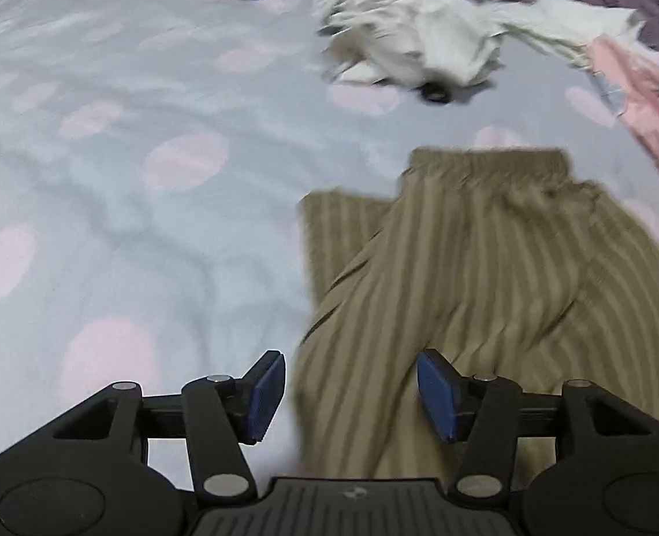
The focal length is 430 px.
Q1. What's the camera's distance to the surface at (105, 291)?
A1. 10.0 in.

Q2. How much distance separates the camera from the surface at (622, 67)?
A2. It's roughly 15.9 in from the lens.

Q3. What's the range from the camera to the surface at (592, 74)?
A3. Close to 17.1 in.

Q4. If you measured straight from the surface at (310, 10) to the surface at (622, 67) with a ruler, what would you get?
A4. The distance is about 16.0 in.

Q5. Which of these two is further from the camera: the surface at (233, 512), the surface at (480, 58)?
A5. The surface at (480, 58) is deeper.

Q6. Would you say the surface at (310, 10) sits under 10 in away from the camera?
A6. no

